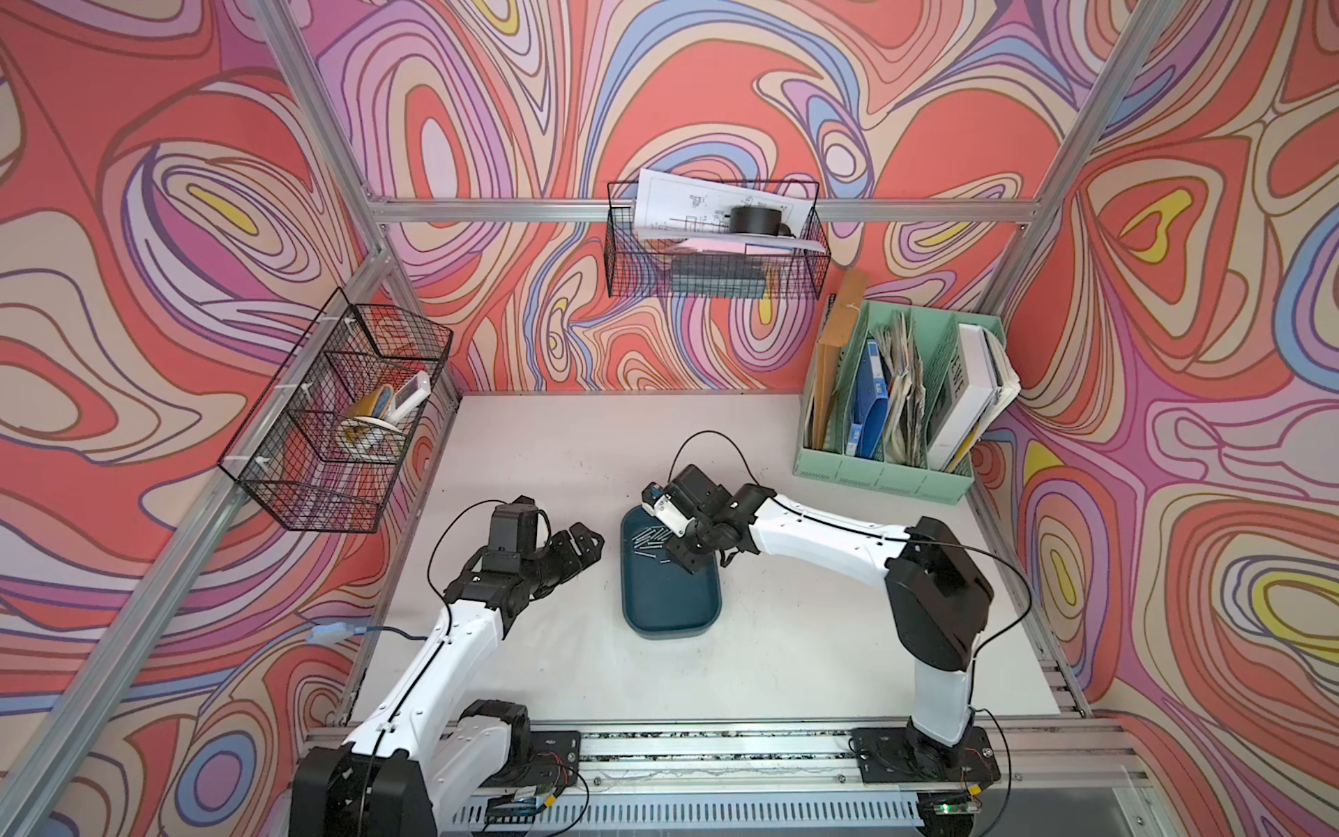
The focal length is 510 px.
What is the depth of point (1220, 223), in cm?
62.5
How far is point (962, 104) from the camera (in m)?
0.81
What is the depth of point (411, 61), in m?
0.76
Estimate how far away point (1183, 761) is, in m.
0.68
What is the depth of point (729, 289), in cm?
84.5
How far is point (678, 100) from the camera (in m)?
0.81
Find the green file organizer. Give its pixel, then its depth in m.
(876, 398), 0.919 m
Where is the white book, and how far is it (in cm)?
(984, 378), 88.4 cm
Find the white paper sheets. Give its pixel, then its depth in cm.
(668, 206), 87.4 cm
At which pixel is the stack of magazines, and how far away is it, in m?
(905, 444), 1.018 m
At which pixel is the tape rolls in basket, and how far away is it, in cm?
(386, 406), 77.0 cm
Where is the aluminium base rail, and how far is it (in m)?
(692, 778), 0.739 m
